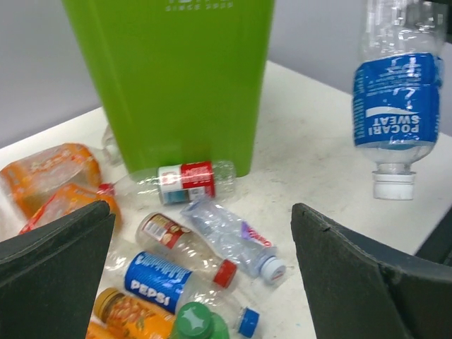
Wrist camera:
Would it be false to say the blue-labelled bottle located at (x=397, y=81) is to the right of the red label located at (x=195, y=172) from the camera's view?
no
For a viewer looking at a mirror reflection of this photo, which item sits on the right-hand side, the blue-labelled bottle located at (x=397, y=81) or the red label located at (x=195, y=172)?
the red label
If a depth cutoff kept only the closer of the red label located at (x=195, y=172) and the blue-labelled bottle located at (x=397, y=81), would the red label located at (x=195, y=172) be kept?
no
